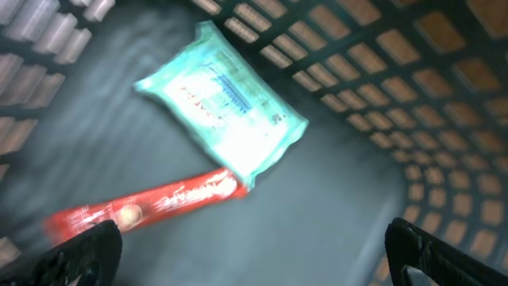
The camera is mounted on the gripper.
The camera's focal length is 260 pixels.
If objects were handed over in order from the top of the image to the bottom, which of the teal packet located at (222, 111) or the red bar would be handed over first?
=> the teal packet
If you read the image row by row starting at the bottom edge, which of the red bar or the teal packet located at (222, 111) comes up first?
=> the red bar
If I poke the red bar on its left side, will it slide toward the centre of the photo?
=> yes
